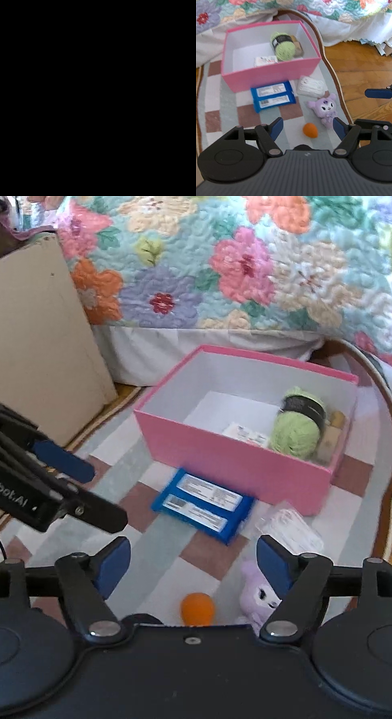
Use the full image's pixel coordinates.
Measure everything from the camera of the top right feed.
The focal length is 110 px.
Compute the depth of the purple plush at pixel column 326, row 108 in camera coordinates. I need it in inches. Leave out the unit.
13.3
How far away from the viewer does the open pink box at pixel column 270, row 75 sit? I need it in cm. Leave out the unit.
30.1
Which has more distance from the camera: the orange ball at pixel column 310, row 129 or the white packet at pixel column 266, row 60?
white packet
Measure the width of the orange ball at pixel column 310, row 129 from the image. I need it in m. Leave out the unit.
0.043
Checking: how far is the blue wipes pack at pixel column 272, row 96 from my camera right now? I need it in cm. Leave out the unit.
32.8
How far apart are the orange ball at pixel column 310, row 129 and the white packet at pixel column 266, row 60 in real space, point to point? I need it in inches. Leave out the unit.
10.7
